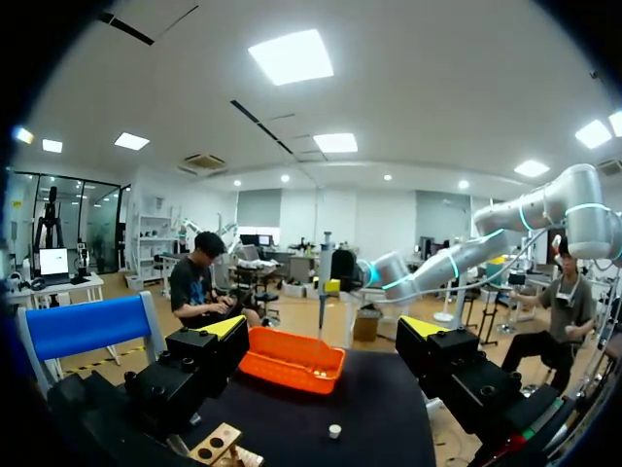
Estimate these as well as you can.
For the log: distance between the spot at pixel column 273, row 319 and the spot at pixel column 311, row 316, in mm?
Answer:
575 mm
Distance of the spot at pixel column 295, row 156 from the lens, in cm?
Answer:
356 cm
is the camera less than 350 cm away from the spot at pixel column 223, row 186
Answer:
No
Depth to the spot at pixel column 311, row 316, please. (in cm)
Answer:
290 cm
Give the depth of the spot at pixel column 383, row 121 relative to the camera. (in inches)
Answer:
86 in
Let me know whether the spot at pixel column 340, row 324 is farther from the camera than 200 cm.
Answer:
Yes
